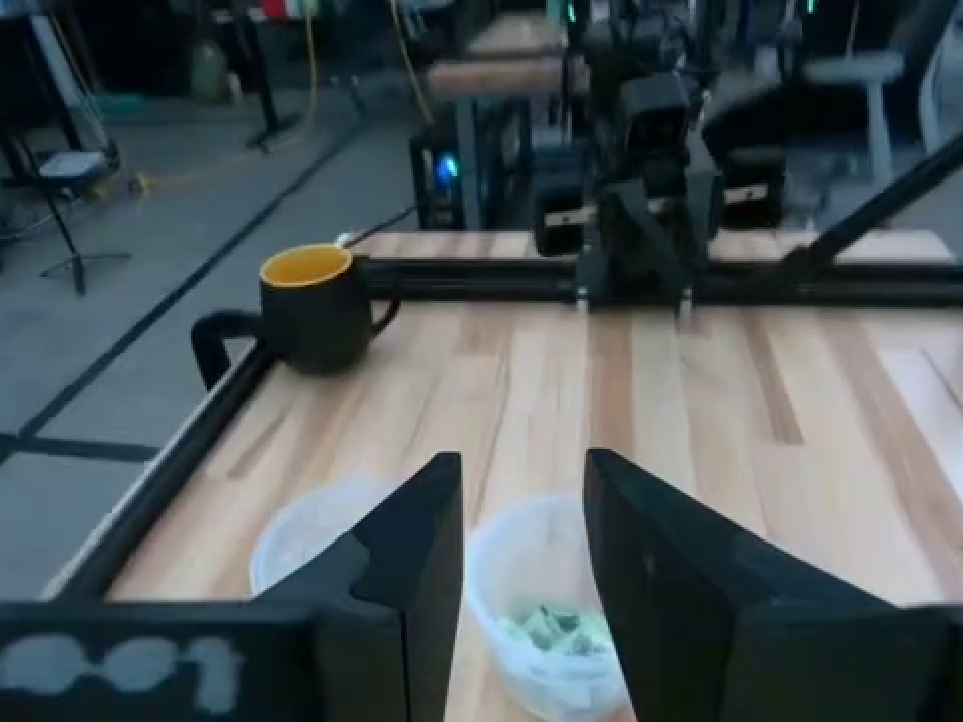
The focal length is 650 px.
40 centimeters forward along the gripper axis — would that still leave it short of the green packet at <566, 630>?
No

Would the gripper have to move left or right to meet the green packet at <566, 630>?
Right

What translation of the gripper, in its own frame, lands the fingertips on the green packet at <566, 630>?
4.6 centimeters right, then 22.2 centimeters down, then 21.1 centimeters forward

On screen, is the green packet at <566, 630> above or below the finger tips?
Below

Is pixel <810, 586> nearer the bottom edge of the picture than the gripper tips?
Yes

